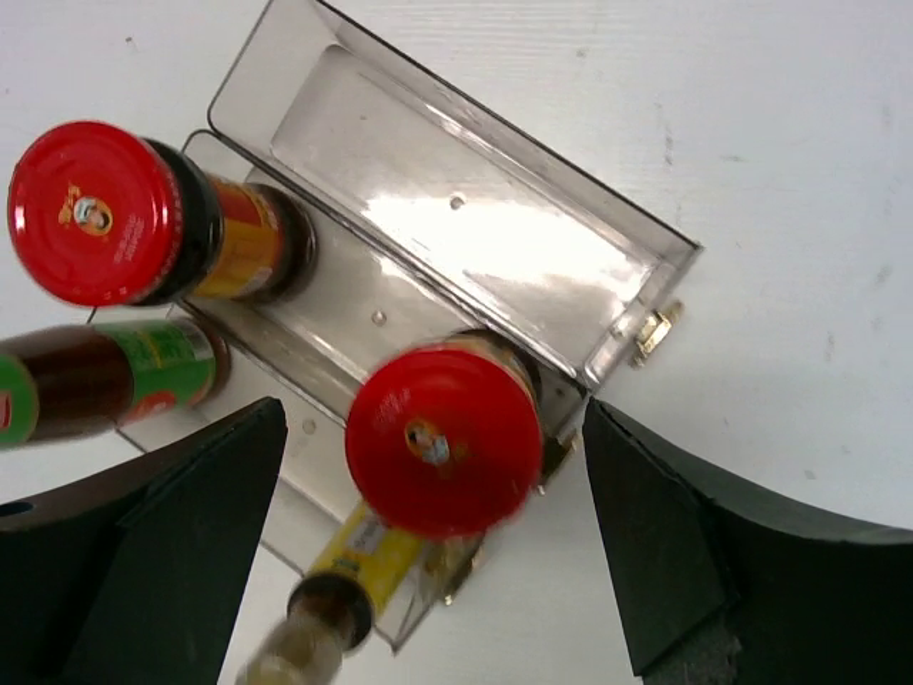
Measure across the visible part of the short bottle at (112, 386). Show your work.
Actual span ≈ 4.7 cm
Edges: (103, 324), (118, 425)
Span in the image = sqrt((118 - 103)^2 + (425 - 324)^2) = 102 px
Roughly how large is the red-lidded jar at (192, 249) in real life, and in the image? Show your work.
Actual span ≈ 13.8 cm
Edges: (10, 186), (299, 286)
Span in the image = sqrt((299 - 10)^2 + (286 - 186)^2) = 306 px
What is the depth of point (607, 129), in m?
0.30
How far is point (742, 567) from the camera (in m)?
0.07
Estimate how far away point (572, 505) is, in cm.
31.8
